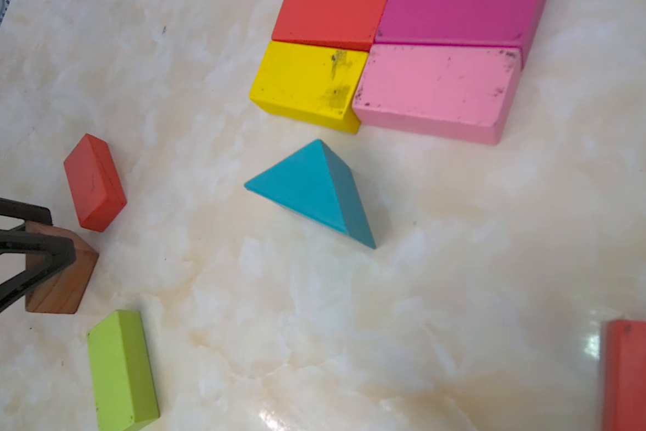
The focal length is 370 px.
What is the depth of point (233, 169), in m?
0.207
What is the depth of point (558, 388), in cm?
12.1
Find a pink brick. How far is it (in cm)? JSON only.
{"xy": [436, 91], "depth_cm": 14.3}
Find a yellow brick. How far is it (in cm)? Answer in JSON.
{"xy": [307, 79], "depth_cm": 17.4}
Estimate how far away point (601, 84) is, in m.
0.131
